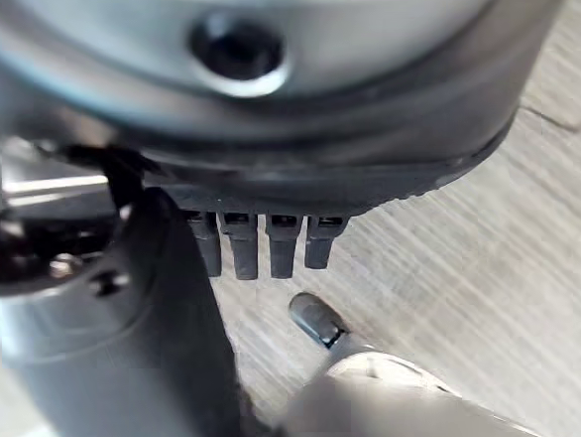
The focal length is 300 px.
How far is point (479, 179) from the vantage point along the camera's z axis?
585 millimetres

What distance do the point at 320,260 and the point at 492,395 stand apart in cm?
62.3

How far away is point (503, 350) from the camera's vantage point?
0.570 m

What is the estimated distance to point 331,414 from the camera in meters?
0.099

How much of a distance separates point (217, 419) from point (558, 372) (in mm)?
777

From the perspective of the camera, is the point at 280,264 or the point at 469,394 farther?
the point at 469,394

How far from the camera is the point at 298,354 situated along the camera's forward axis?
0.607 metres

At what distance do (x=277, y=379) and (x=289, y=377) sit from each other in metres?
0.026

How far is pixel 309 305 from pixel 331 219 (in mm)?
502

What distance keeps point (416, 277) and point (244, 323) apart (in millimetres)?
365

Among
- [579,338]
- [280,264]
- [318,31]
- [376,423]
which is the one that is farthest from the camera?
[579,338]

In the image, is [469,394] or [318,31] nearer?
[318,31]

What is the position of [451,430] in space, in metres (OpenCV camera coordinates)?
(0.054, 0.071, 0.097)

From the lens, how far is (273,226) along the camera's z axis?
12.2 cm

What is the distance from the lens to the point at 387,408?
103mm

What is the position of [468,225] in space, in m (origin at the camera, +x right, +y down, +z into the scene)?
(0.343, 0.015, 0.583)

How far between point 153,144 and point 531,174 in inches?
28.36

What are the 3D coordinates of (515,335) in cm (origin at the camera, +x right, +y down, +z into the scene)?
(43.2, 22.5, 56.9)

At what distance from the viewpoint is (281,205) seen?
0.225ft

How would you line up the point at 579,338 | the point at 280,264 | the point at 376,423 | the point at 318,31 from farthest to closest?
1. the point at 579,338
2. the point at 280,264
3. the point at 376,423
4. the point at 318,31

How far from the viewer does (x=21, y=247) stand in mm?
42

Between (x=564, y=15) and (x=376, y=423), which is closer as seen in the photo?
(x=376, y=423)

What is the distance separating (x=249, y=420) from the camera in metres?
0.082
